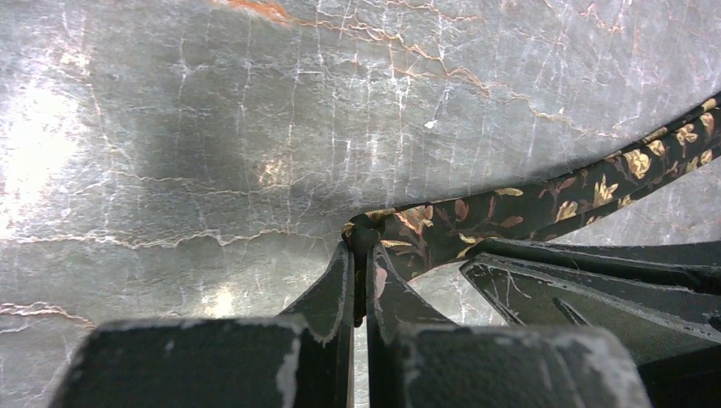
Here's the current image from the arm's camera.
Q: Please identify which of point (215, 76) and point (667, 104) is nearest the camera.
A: Point (215, 76).
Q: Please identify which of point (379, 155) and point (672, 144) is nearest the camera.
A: Point (379, 155).
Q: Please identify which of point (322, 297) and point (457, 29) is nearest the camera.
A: Point (322, 297).
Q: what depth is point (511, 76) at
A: 20.0 centimeters.
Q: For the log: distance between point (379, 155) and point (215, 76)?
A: 7.5 centimeters.
